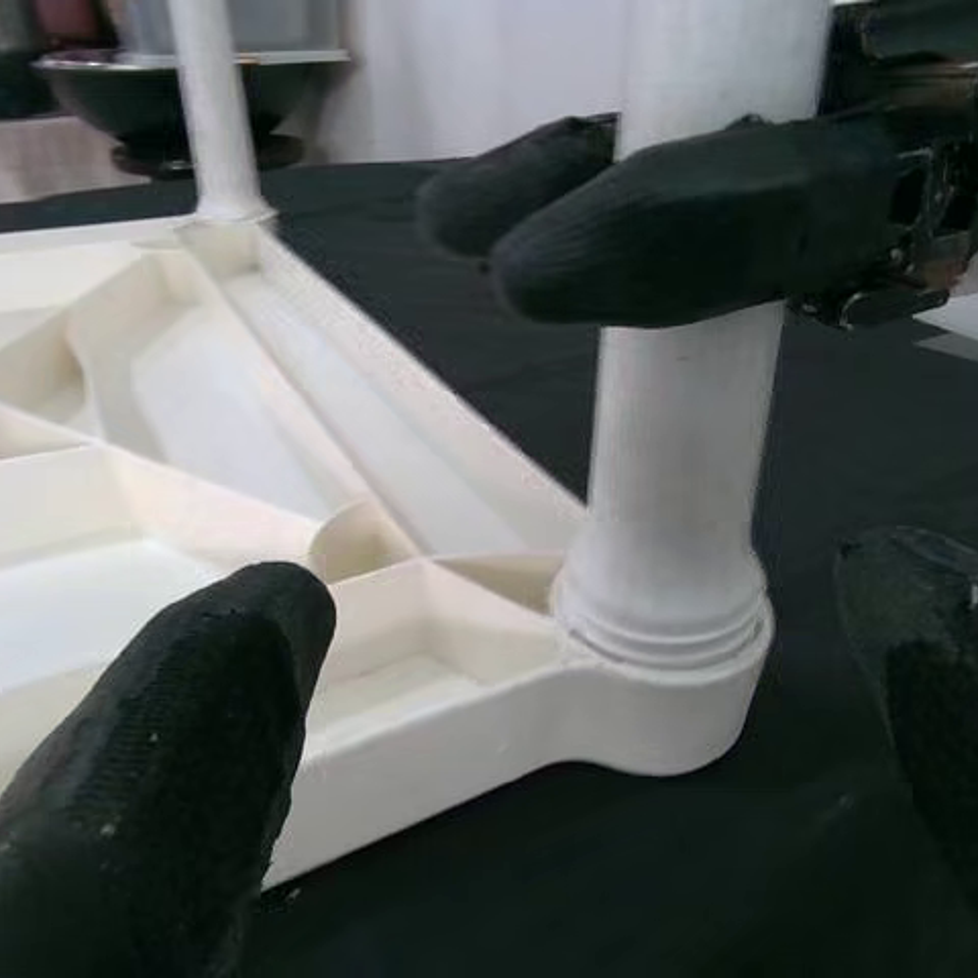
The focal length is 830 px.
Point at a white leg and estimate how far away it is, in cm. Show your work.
Pixel: (202, 29)
Edge pixels: (186, 113), (242, 105)
Span in the image = sqrt((242 - 186)^2 + (113 - 105)^2) = 57 px
True span: about 3.2 cm
Depth = focal length * true span / span in the image = 830 * 3.2 / 57 = 46.6 cm
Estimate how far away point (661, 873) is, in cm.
18.3
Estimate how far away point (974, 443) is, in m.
0.355
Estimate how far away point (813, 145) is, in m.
0.113
